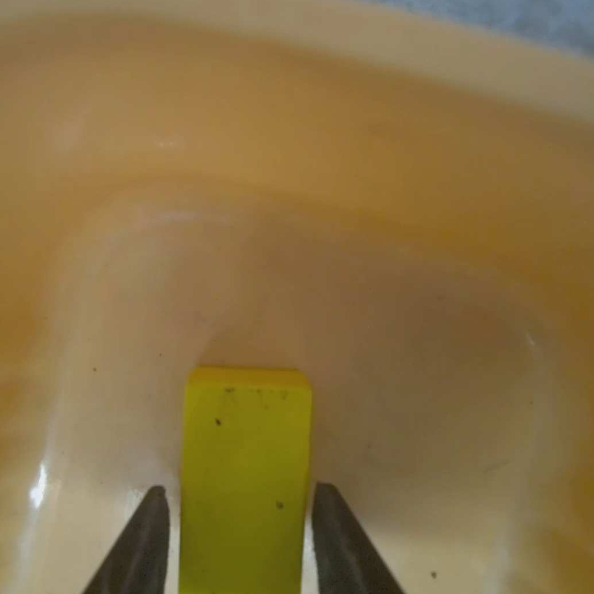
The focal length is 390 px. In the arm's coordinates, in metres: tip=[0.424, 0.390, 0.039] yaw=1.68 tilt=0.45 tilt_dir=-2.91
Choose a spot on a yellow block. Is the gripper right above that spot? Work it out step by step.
Yellow block: pixel (247, 407)
Where the gripper would land: (246, 495)
Error right in the picture ≈ 0.000 m
Error up in the picture ≈ 0.022 m
Picture right, in the arm's axes = (cos(yaw), sin(yaw)) = (cos(1.68), sin(1.68)) = (-0.109, 0.994)
Picture up, in the arm's axes = (-sin(yaw), cos(yaw)) = (-0.994, -0.109)
Move = error right × picture right + error up × picture up = 0.000 × (-0.109, 0.994) + 0.022 × (-0.994, -0.109) = (-0.022, -0.002) m
New position = tip + move = (0.424, 0.390) + (-0.022, -0.002) = (0.402, 0.388) m
Distance to move = √((-0.022)² + (-0.002)²) = 0.022 m
Lined up (within 0.02 m)? 0.022 ≥ 0.02, so no
